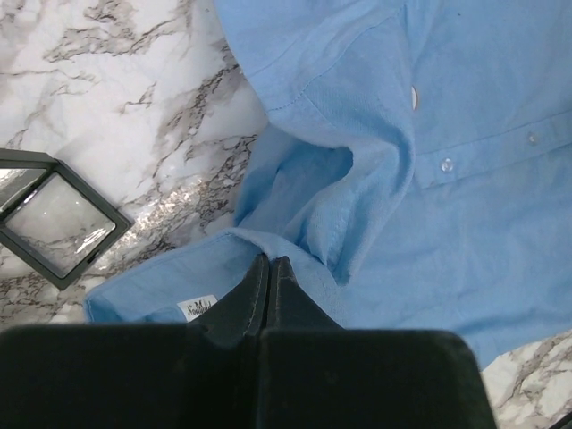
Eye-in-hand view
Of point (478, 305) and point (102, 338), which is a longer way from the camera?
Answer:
point (478, 305)
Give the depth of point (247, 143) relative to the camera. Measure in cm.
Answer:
28
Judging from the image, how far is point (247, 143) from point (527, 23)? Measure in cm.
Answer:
27
